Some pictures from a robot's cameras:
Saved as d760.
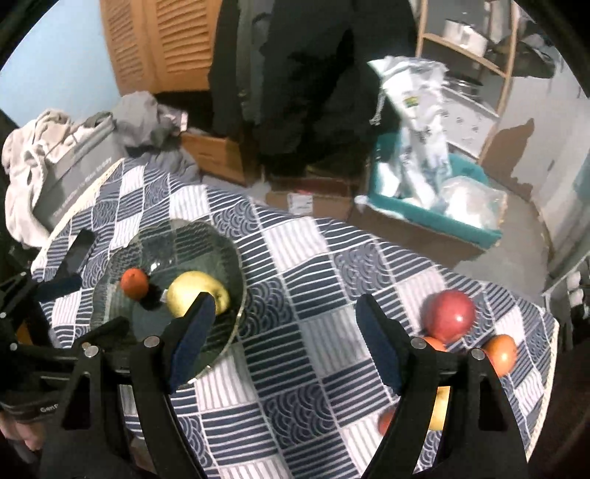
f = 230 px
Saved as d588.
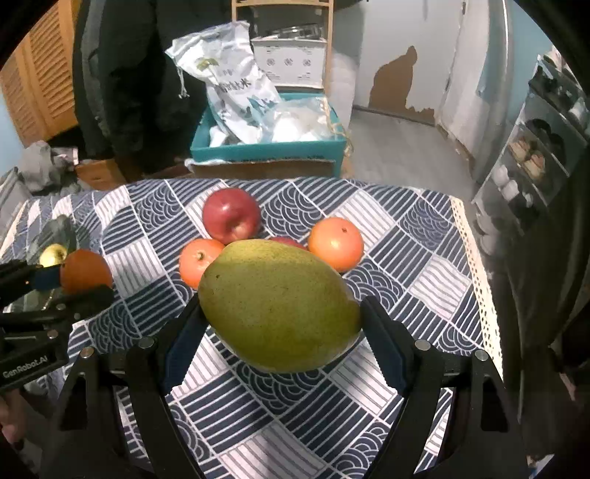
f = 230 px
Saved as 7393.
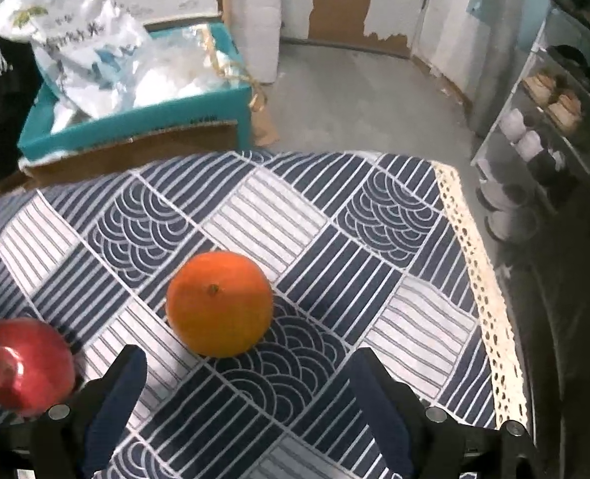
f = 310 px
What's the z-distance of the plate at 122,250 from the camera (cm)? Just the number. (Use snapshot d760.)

33.0

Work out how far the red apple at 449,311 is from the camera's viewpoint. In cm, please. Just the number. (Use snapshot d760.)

20.6

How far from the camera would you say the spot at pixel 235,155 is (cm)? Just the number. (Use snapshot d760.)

79.0

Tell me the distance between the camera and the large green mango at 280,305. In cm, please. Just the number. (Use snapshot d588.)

8.5

